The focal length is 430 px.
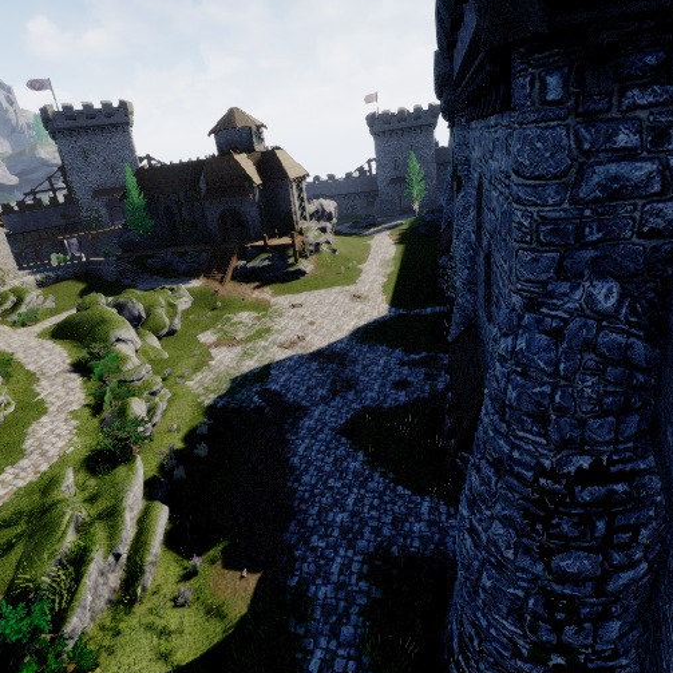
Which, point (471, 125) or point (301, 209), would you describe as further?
point (301, 209)

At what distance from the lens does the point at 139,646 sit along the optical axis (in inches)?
482

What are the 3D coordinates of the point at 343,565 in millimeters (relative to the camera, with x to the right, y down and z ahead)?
(189, 7404, 14769)

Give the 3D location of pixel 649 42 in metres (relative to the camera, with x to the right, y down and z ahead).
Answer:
(4.12, -3.89, 5.49)

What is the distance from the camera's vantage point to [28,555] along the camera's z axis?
1319 cm

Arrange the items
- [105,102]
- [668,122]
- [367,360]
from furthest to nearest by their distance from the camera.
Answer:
[105,102], [367,360], [668,122]

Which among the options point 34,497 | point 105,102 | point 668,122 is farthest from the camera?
point 105,102

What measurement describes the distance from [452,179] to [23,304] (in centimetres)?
3410

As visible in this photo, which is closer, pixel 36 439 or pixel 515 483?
pixel 515 483

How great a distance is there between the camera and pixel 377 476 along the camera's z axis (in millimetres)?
18217

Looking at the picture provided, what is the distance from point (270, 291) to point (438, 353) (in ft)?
63.3

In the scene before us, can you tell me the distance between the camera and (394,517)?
16362 mm

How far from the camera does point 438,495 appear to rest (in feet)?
56.0

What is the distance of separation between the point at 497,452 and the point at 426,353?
62.6 ft

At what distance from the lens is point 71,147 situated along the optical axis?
57.0 m

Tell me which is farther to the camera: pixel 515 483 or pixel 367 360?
pixel 367 360

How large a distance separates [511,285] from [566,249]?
116cm

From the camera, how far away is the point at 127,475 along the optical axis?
613 inches

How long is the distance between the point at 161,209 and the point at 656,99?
5214 centimetres

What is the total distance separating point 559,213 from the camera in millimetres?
6610

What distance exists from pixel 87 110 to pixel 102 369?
167 ft

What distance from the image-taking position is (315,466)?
1905cm

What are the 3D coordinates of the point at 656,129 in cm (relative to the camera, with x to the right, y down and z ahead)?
(443, -290, 590)
